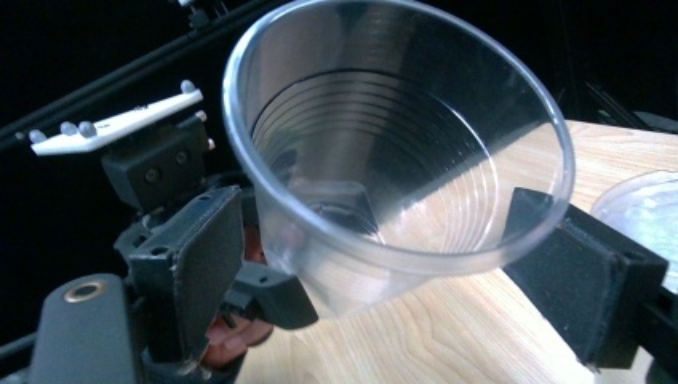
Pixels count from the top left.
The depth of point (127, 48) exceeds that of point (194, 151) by 0.57 m.
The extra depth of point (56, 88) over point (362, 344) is 0.41 m.
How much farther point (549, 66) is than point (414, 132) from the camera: 1.08 m.
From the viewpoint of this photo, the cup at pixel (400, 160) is 0.13 m away.
